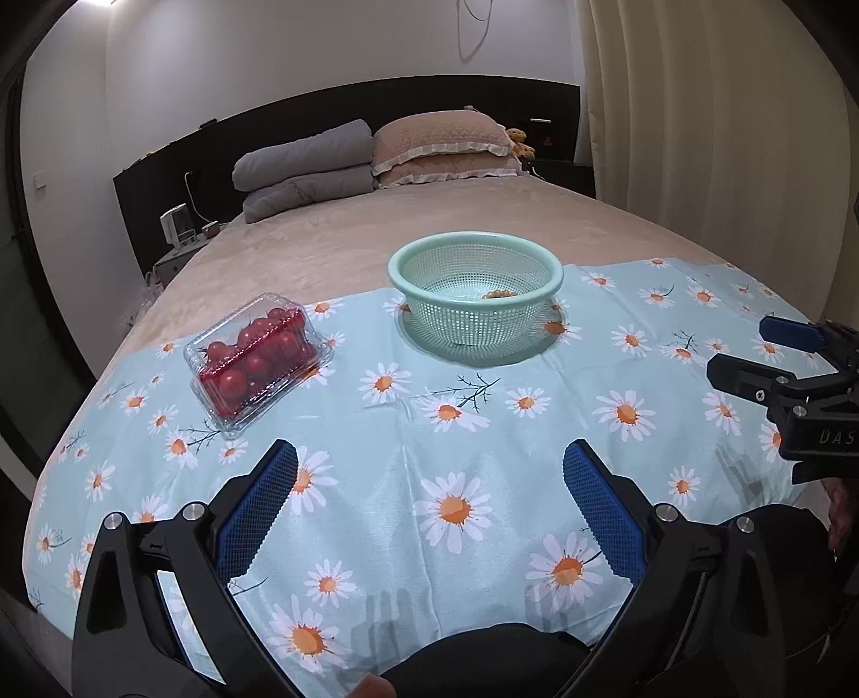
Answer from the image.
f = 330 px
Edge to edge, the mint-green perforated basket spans 169 mm.
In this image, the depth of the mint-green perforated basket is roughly 481 mm.
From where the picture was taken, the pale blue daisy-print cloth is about 220 mm away.
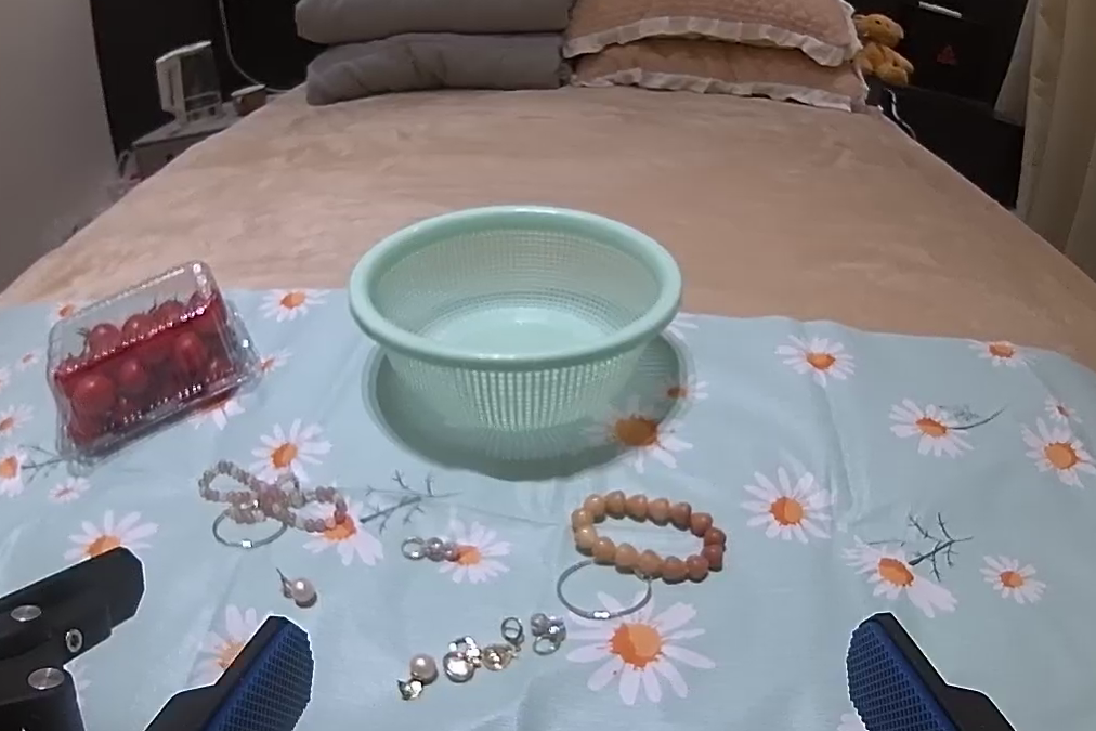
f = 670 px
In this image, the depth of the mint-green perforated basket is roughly 506 mm.
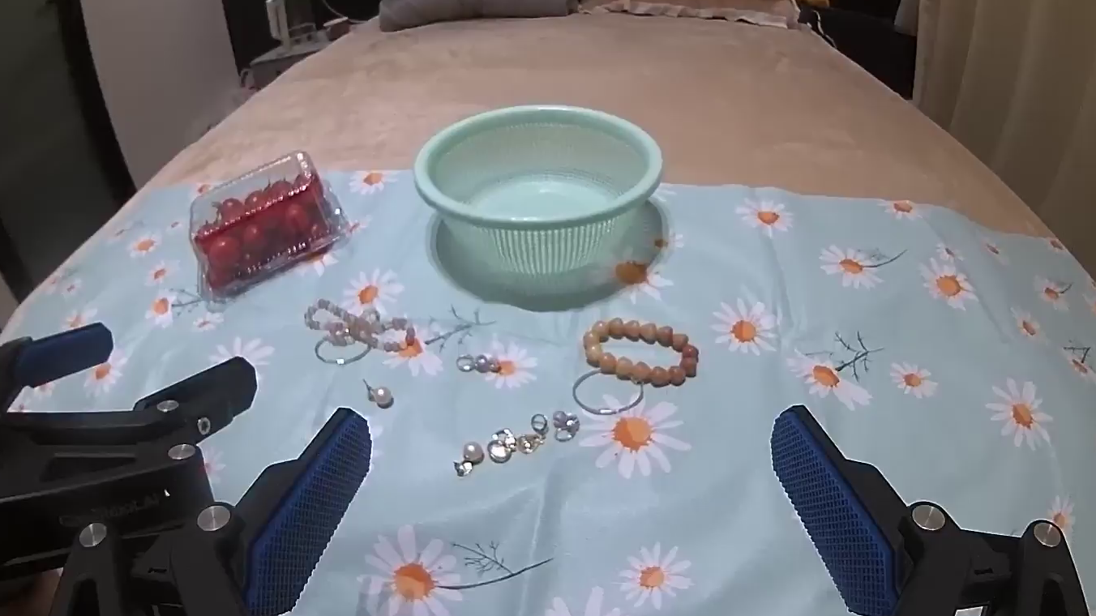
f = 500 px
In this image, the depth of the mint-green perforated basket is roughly 509 mm.
